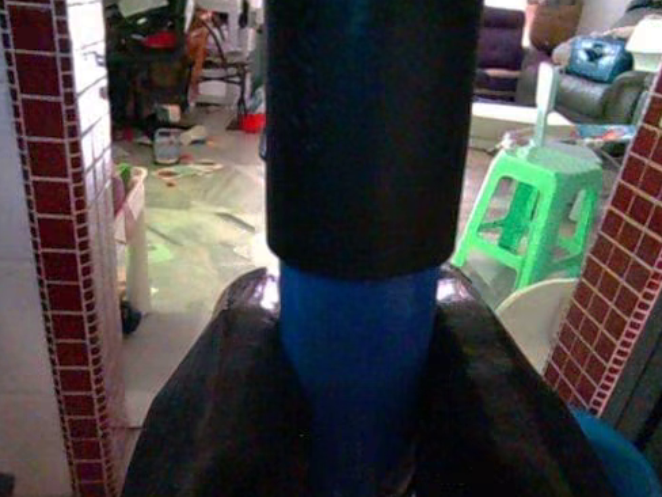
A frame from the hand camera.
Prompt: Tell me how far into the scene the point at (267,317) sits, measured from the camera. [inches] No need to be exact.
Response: 3

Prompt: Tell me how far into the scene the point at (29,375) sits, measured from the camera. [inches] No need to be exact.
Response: 32

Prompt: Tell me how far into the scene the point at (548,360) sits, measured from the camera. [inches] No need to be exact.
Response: 45

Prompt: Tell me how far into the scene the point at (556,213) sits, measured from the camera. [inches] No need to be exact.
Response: 65

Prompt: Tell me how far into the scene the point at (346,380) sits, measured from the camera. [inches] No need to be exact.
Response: 3

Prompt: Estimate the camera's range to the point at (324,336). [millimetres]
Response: 64

